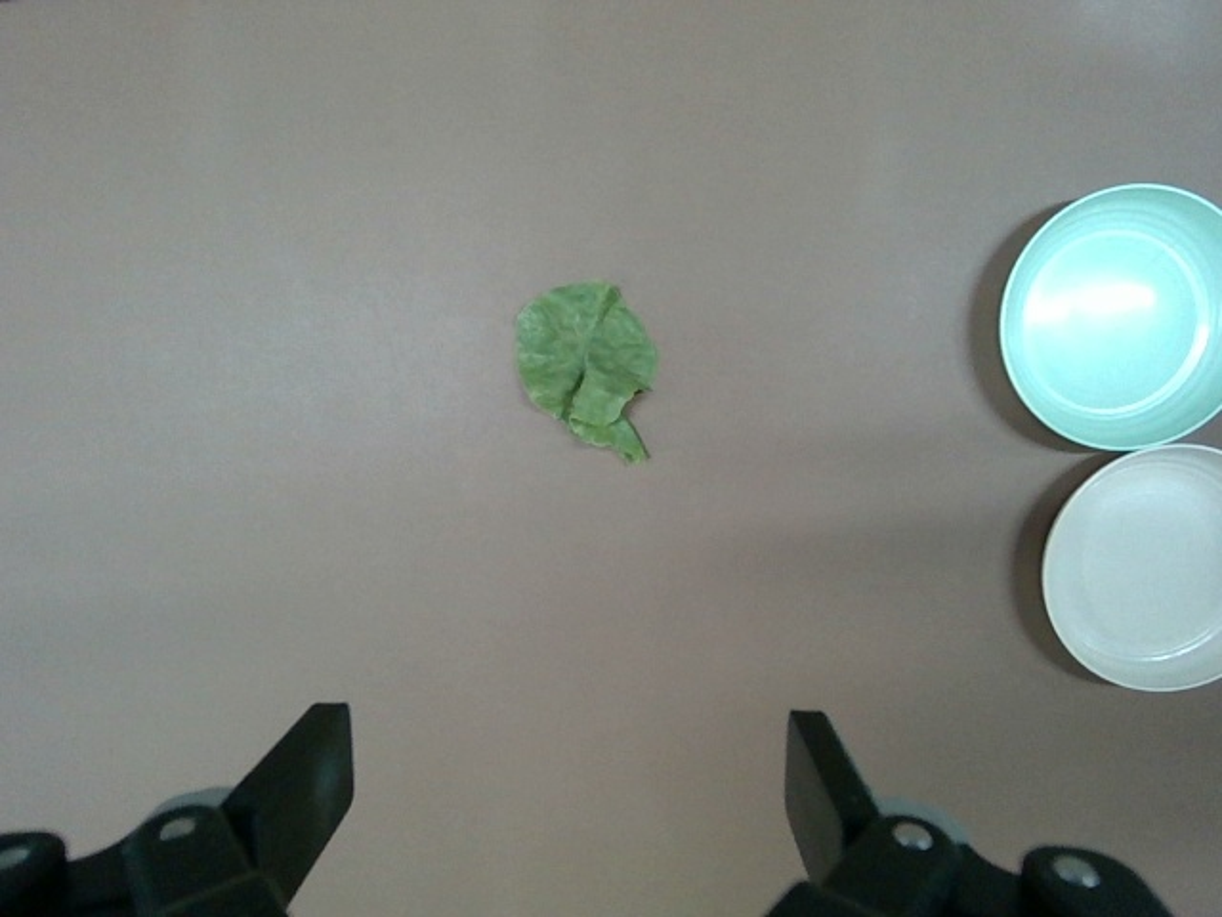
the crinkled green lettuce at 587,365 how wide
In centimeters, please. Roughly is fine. 11 centimeters
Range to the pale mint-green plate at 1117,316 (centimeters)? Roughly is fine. 57 centimeters
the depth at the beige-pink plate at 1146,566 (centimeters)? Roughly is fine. 59 centimeters
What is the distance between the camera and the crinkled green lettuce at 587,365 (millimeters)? 582 millimeters
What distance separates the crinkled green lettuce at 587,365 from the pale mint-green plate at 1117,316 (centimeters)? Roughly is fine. 42 centimeters
